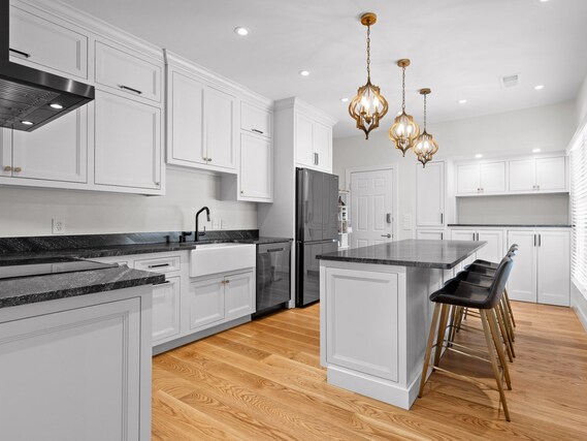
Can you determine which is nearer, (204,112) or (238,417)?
(238,417)

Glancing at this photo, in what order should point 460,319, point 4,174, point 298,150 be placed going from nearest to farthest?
1. point 4,174
2. point 460,319
3. point 298,150

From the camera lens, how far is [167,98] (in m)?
3.31

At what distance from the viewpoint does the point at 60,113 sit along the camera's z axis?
1896 millimetres

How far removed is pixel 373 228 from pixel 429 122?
1947 millimetres

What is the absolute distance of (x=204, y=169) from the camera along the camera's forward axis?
3716 mm

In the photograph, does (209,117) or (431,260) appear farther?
(209,117)

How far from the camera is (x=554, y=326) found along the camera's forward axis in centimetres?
355

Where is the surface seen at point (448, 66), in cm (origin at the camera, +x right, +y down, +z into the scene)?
(155, -154, 350)

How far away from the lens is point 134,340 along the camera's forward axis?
4.32 ft

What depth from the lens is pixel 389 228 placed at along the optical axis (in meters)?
5.96

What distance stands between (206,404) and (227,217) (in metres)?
2.49

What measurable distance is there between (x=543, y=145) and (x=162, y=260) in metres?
4.93

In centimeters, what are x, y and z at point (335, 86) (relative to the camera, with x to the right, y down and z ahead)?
(49, -154, 403)

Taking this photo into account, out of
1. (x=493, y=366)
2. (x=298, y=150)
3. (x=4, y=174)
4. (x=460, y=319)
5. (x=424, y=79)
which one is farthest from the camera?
(x=298, y=150)

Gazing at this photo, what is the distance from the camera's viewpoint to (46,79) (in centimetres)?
150

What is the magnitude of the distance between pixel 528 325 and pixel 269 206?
127 inches

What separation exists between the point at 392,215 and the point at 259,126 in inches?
111

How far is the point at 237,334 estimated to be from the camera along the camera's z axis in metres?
3.51

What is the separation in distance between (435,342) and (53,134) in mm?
3199

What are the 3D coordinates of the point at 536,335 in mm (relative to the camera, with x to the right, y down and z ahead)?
(2339, 1098, 3316)

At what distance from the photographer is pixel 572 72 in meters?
3.63

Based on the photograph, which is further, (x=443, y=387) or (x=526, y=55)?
(x=526, y=55)
